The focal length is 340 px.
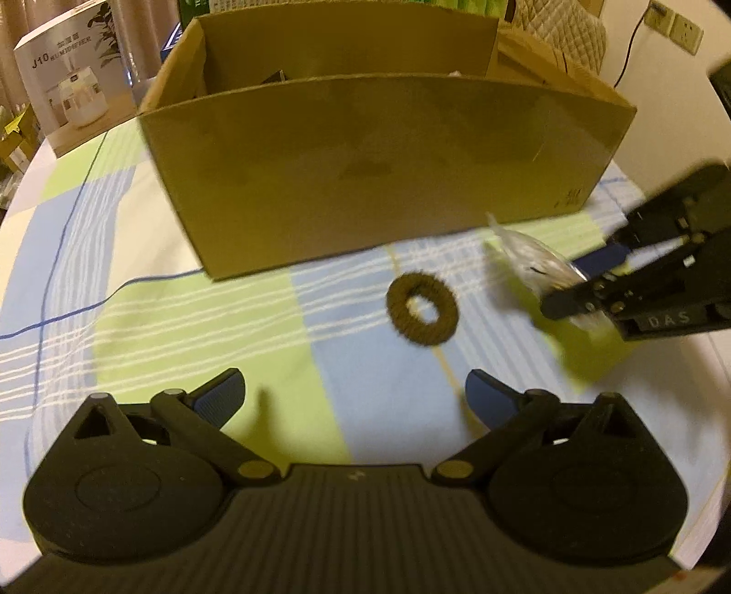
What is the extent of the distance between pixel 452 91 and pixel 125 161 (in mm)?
333

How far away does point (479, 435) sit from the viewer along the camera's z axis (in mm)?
171

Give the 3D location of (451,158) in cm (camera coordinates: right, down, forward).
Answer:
(5.4, -7.5, 18.0)

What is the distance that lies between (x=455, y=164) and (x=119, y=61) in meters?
0.410

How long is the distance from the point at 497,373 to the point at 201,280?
7.91 inches

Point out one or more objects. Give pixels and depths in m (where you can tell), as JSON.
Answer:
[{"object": "brown ring-shaped hair tie", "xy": [421, 308]}, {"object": "open cardboard box", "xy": [384, 182], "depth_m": 0.185}, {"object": "bag", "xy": [532, 262], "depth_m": 0.186}, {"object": "white humidifier carton", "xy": [68, 87]}]

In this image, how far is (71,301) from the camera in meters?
0.196

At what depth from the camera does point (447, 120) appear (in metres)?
0.156

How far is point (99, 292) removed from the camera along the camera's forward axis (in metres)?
0.203

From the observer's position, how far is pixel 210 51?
0.796ft

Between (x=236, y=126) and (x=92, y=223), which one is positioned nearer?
(x=236, y=126)

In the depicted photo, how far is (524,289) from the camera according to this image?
0.745 ft

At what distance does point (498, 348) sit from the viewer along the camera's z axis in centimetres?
20.1

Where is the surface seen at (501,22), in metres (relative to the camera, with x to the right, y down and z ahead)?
(0.167, -0.308, 0.274)

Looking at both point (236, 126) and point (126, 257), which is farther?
point (126, 257)

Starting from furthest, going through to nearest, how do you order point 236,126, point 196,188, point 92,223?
point 92,223
point 196,188
point 236,126

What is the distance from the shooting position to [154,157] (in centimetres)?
12.7

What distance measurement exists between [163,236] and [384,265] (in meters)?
0.171
